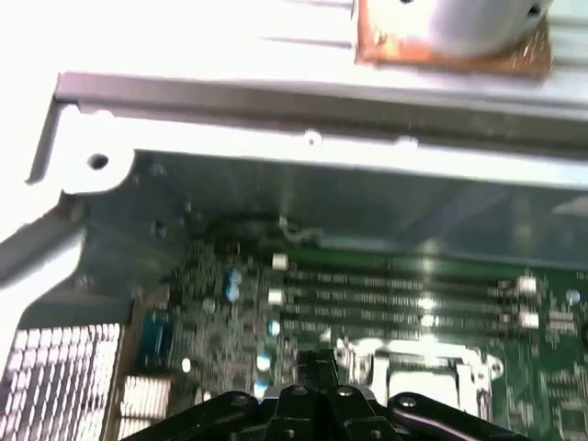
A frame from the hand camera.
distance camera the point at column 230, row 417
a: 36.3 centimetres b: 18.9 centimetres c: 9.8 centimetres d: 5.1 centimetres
c
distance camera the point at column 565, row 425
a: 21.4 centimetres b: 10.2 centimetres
a
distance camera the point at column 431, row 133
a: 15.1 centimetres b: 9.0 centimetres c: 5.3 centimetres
b
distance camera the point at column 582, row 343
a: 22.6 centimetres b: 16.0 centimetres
a
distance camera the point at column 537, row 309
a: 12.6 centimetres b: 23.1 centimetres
b
